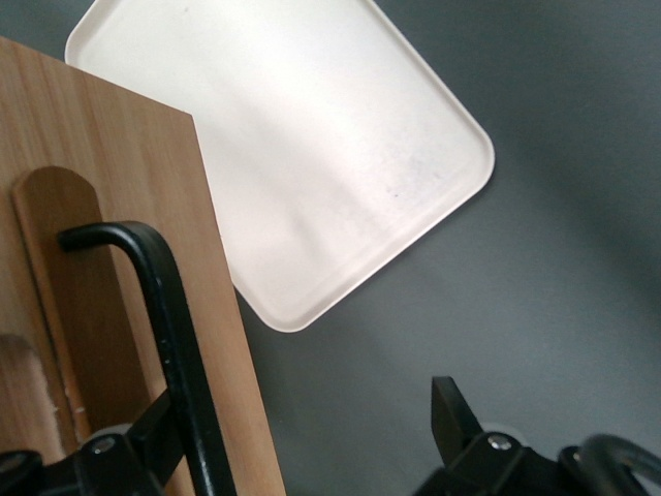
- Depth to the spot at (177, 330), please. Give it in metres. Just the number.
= 0.118
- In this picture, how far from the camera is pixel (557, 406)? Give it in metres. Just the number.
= 0.356
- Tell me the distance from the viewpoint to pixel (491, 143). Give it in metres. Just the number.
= 0.333
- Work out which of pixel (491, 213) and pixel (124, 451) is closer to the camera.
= pixel (124, 451)
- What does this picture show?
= A white tray with rounded corners lies on a dark grey surface, partly covered by a light wooden panel at the left, with a curved black bar and black gripper parts near the bottom.
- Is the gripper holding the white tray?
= No, it isn't.
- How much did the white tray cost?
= Can't tell from the photo.
